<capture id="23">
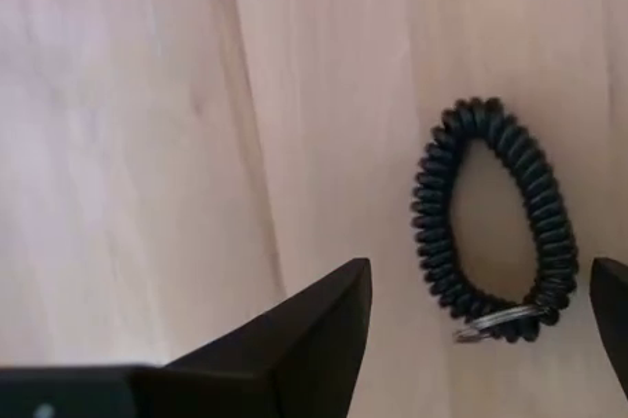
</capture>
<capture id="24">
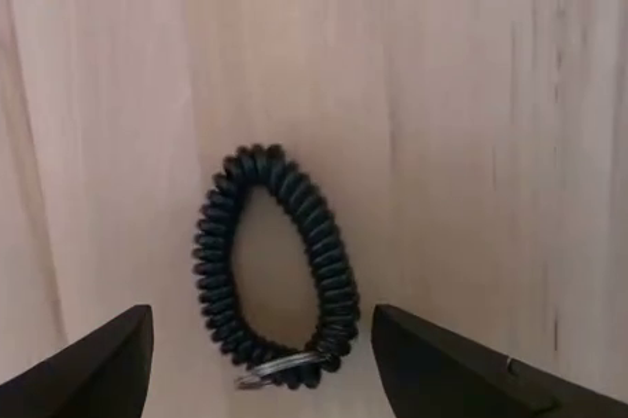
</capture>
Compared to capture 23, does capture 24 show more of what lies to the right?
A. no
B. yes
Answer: B.
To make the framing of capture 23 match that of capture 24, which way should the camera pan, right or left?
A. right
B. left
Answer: A.
